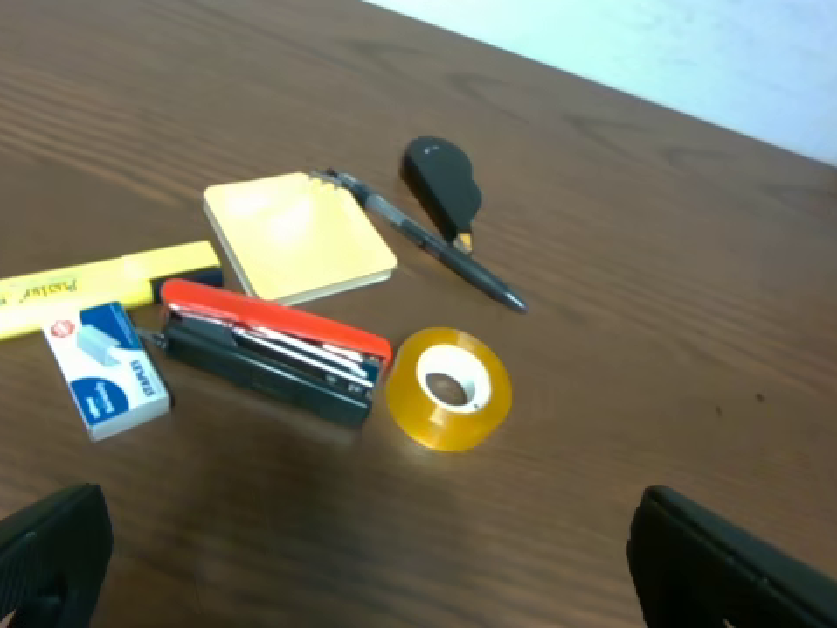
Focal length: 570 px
Which direction, right or left, is a sideways-moving arm going if it passes over the tape roll before the red-and-black stapler?
[1] left
[2] right
1
If a banner gradually covered the image from the bottom up, which of the yellow spiral-bound notebook or the red-and-black stapler would be hidden first?
[1] the yellow spiral-bound notebook
[2] the red-and-black stapler
2
A vertical partition drawn in the image halfway between the tape roll and the yellow spiral-bound notebook splits the picture in two. Which part holds the yellow spiral-bound notebook: left or right?
[1] right
[2] left
2
If you read the photo like a line of Hebrew text, does the red-and-black stapler come after or before the middle?
[1] after
[2] before
1
